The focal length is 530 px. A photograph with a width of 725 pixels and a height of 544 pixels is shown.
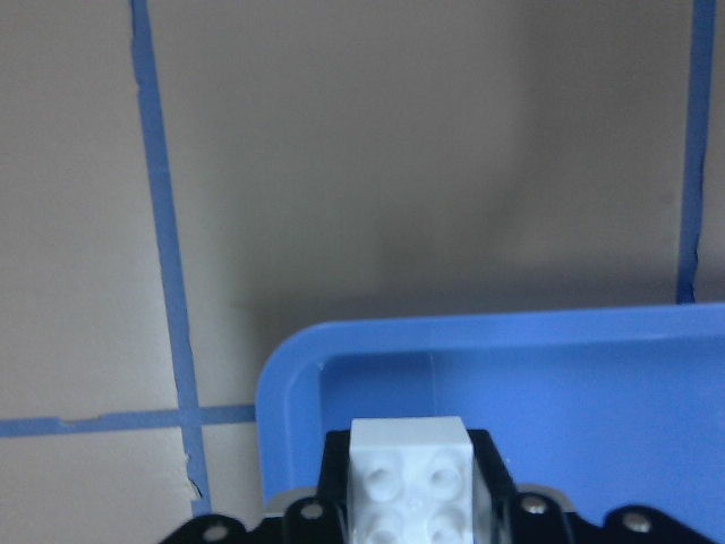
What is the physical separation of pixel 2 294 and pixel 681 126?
321 mm

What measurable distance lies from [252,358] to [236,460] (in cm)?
5.5

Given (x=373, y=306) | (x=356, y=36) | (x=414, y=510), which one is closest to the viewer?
(x=414, y=510)

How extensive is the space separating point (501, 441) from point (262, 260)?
0.482ft

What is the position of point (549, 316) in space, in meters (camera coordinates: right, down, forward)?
(0.076, 0.018, 0.217)

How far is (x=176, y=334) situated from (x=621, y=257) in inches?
8.38

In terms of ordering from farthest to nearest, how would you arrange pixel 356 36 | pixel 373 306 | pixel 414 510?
pixel 373 306 → pixel 356 36 → pixel 414 510

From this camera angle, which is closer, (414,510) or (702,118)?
(414,510)

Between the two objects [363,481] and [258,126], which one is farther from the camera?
[258,126]

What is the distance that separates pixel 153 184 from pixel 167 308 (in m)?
0.058

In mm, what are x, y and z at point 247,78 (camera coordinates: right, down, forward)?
(-52, -85, 230)

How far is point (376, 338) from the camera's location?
0.219m

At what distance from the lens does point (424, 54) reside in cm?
22.8

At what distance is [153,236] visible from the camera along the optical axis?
0.242m

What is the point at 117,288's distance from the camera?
0.810ft

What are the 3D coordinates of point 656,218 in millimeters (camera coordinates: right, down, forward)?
(134, -26, 241)

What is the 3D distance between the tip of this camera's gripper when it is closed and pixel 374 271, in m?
0.104

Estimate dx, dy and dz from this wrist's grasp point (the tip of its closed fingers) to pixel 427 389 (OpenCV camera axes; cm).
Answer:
(1.8, -0.1, 9.5)

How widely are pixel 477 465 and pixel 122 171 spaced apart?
0.642 ft

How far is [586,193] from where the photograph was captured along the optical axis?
0.786ft

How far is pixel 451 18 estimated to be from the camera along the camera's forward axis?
0.225 metres

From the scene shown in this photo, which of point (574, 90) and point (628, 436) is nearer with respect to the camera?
point (574, 90)

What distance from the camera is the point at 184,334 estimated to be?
25.1 cm

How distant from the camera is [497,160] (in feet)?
0.777

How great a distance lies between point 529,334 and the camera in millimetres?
219

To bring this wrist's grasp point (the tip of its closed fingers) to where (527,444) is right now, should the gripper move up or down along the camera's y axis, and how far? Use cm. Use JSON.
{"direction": "down", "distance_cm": 2.7}

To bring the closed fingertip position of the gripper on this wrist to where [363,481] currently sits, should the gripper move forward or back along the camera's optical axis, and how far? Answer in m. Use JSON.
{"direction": "back", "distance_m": 0.024}
